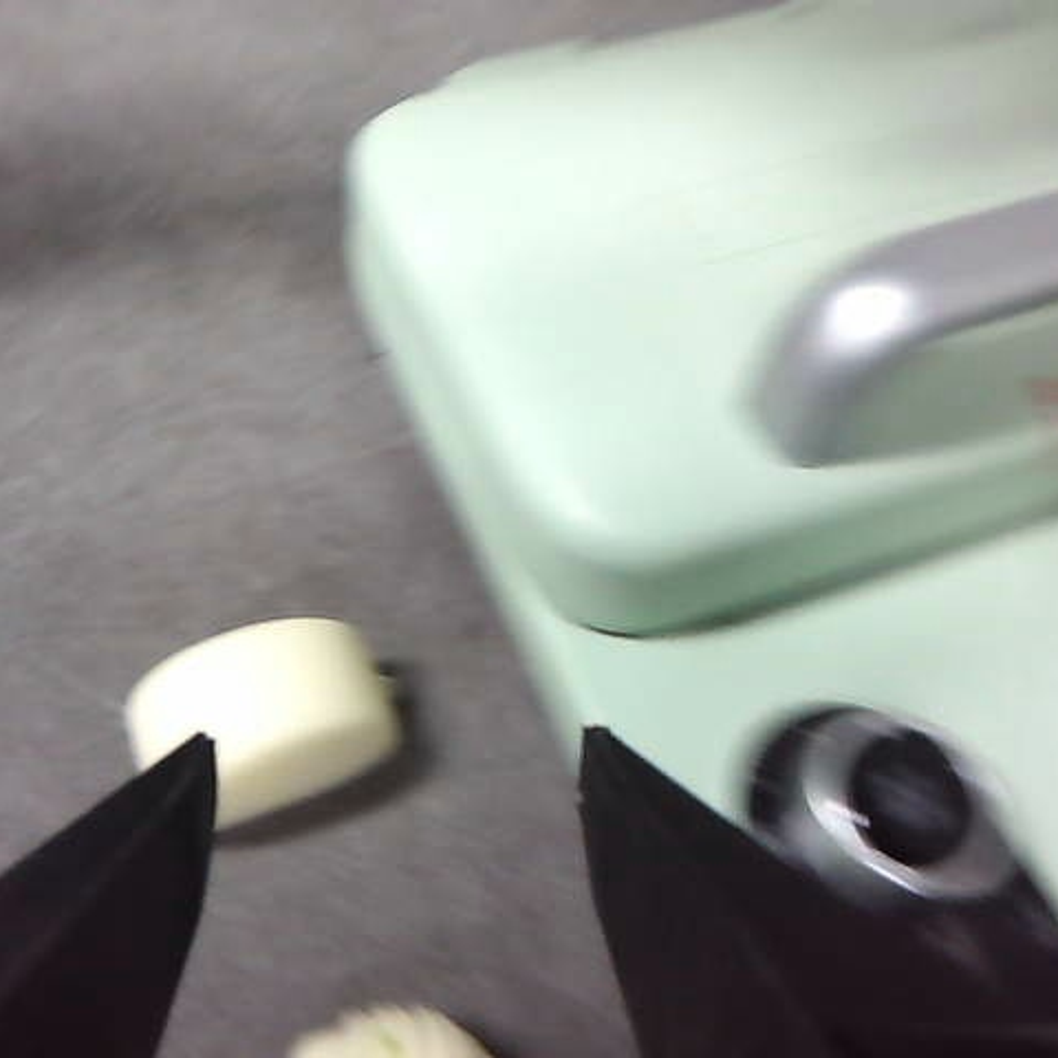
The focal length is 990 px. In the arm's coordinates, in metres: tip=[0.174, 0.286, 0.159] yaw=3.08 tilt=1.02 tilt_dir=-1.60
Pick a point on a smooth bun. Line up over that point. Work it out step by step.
Smooth bun: at (265, 715)
Going straight down, the gripper lands at: (426, 1005)
Gap right in the picture ≈ -0.035 m
Gap up in the picture ≈ 0.053 m
Picture right, in the arm's axes = (cos(yaw), sin(yaw)) = (cos(3.08), sin(3.08)) = (-0.998, 0.062)
Picture up, in the arm's axes = (-sin(yaw), cos(yaw)) = (-0.062, -0.998)
Move = gap right × picture right + gap up × picture up = -0.035 × (-0.998, 0.062) + 0.053 × (-0.062, -0.998) = (0.032, -0.055) m
Target = tip + move = (0.174, 0.286) + (0.032, -0.055) = (0.206, 0.231) m
Length of the move = √(0.032² + (-0.055)²) = 0.064 m
Already lined up (within 0.02 m)? 0.064 ≥ 0.02, so no
